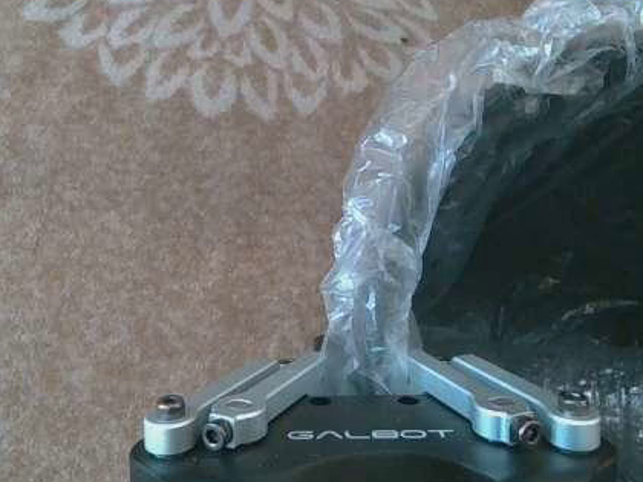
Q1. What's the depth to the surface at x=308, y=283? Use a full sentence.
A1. In camera coordinates, the surface at x=308, y=283 has a depth of 0.480 m.

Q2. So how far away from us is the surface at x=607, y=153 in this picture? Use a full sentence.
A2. Seen from the camera, the surface at x=607, y=153 lies at a depth of 0.219 m.

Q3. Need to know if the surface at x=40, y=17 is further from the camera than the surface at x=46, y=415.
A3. yes

